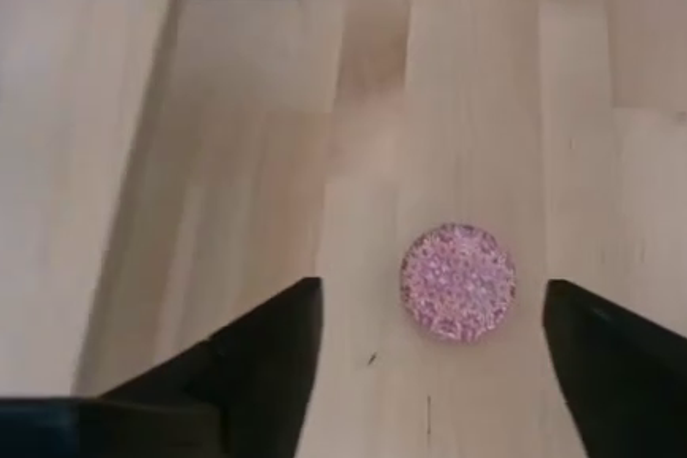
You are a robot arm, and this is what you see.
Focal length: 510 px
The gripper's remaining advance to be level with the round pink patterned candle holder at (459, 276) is 7in.
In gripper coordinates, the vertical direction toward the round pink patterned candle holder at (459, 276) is down.
